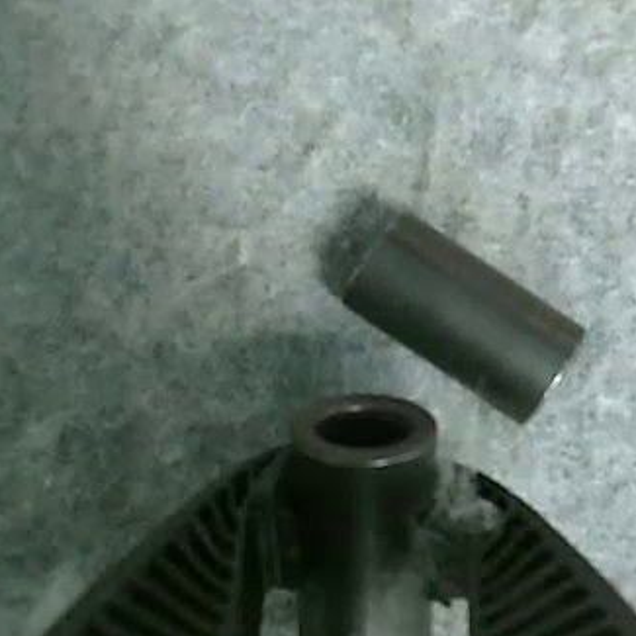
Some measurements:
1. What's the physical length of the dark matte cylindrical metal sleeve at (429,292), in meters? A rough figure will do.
Around 0.03 m
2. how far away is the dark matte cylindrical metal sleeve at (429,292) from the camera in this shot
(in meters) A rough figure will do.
Around 0.13 m
